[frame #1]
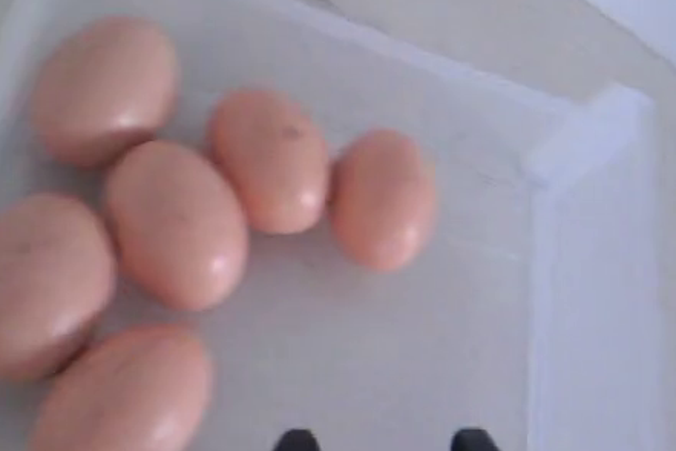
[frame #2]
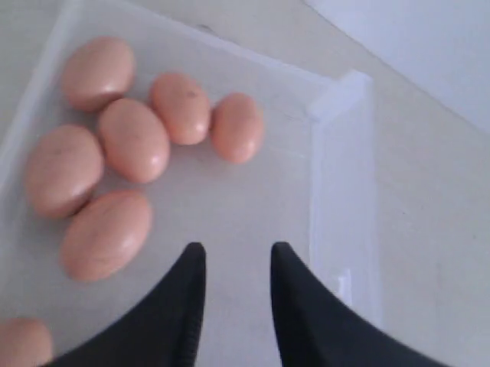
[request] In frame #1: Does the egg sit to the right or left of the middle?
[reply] left
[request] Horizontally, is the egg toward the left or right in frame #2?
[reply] left
